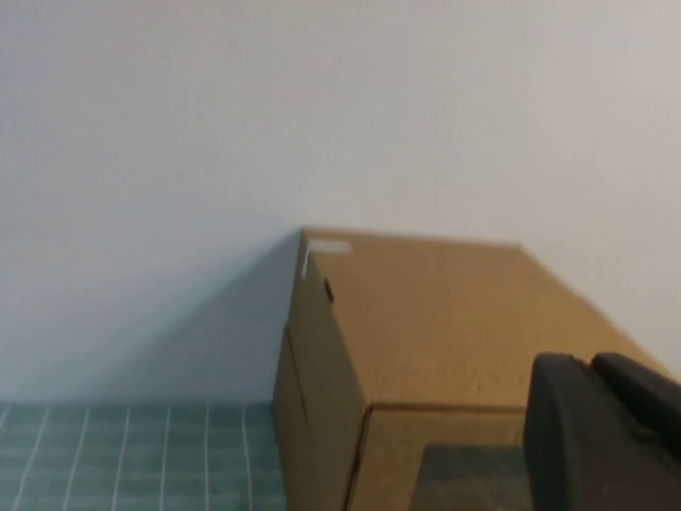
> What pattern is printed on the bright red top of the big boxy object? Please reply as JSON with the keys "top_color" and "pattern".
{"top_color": "brown, not bright red", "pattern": "none visible"}
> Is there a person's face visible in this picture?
No, there isn't.
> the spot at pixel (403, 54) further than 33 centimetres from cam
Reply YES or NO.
YES
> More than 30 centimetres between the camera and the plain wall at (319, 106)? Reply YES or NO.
YES
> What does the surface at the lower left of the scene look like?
It is a dark greenish surface marked with a grid of pale lines.
